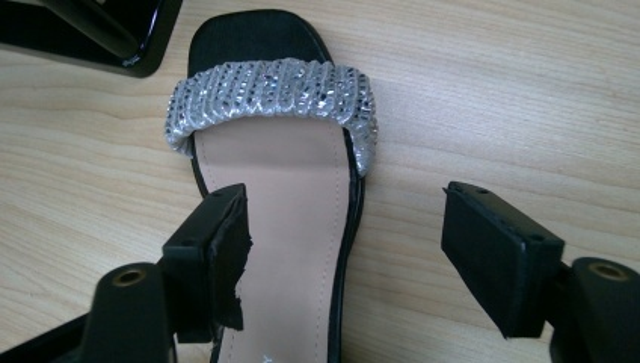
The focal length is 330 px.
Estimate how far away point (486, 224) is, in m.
0.077
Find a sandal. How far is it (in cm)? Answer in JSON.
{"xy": [263, 71], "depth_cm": 13.1}
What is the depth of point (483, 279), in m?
0.080
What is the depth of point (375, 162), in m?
0.164
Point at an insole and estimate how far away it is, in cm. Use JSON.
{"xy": [281, 155], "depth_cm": 15.7}
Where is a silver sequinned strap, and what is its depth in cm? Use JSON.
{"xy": [286, 86], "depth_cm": 12.6}
